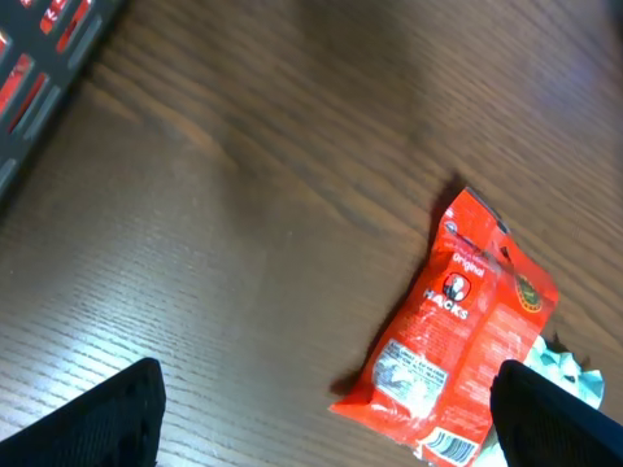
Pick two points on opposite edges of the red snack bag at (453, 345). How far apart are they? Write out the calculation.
True span ≈ 15.4 cm
Endpoints: (398, 441), (513, 243)
Apparent span = √((513 − 398)² + (441 − 243)²) = 229 px
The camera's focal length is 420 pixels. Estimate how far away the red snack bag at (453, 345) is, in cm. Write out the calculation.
Distance = focal length × true span / apparent span = 420 × 15.4 / 229 = 28.2 cm
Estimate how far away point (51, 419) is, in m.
0.065
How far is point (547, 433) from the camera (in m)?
0.074
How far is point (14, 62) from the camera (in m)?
0.130
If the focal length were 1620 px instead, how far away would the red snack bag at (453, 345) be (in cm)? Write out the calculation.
Distance = focal length × true span / apparent span = 1620 × 15.4 / 229 = 108.9 cm
